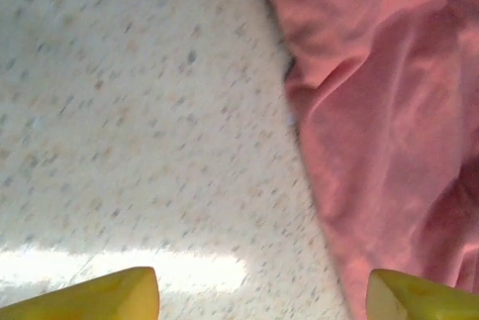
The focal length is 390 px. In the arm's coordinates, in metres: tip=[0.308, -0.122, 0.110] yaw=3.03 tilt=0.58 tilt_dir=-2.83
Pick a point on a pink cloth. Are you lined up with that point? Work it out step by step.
Pink cloth: at (415, 89)
Spot straight below the gripper: (153, 178)
Error right in the picture ≈ 0.154 m
Error up in the picture ≈ 0.033 m
Picture right, in the arm's axes = (cos(yaw), sin(yaw)) = (cos(3.03), sin(3.03)) = (-0.994, 0.111)
Picture up, in the arm's axes = (-sin(yaw), cos(yaw)) = (-0.111, -0.994)
Move = error right · picture right + error up · picture up = 0.154 · (-0.994, 0.111) + 0.033 · (-0.111, -0.994) = (-0.157, -0.016) m
New position = tip + move = (0.308, -0.122) + (-0.157, -0.016) = (0.151, -0.138) m
Length of the move = √((-0.157)² + (-0.016)²) = 0.158 m
Lined up (within 0.02 m)? 0.158 ≥ 0.02, so no
